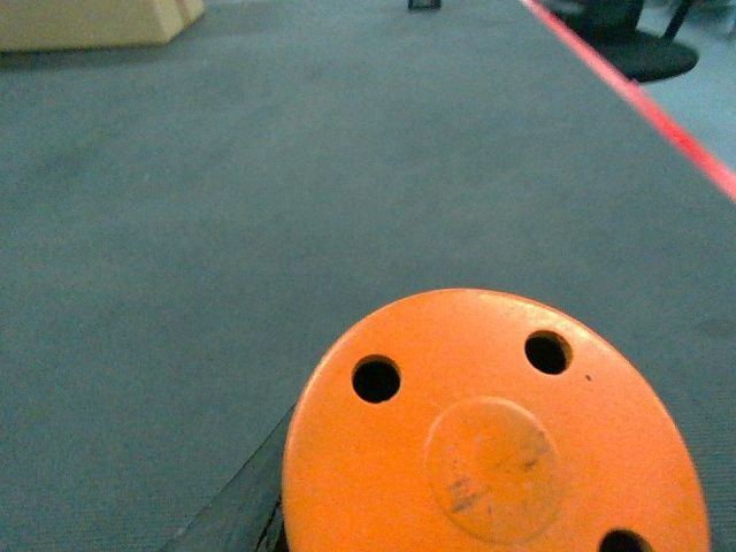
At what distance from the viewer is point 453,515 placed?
6.4 cm

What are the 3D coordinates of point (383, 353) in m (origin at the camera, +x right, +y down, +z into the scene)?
(0.001, 0.011, 0.075)

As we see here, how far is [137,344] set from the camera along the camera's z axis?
0.349 m

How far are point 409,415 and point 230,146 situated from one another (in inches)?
23.26

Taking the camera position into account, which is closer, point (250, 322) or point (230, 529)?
point (230, 529)

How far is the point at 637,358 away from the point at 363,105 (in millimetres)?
512

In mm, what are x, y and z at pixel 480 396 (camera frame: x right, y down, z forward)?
(16, 17, 72)

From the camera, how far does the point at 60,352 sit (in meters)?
0.348

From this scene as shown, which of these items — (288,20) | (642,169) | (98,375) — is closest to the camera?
(98,375)

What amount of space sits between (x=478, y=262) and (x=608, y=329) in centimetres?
11.4

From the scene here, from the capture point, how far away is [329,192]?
1.624 ft

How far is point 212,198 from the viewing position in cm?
50.1

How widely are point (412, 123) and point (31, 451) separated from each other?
528 millimetres

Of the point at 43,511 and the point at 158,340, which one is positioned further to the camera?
the point at 158,340

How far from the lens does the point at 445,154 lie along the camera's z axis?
54.6 centimetres

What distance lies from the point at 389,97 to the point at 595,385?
68.5 cm

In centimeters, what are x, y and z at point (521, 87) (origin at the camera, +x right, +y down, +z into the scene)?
(21.8, -29.8, 69.1)

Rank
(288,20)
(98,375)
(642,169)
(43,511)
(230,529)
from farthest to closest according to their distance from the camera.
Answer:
(288,20)
(642,169)
(98,375)
(43,511)
(230,529)

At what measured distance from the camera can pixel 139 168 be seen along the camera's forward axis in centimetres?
56.3

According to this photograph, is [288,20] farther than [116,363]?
Yes

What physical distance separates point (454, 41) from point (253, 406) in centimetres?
81.0

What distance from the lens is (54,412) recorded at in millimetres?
308

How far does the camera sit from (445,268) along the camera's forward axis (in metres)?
0.393
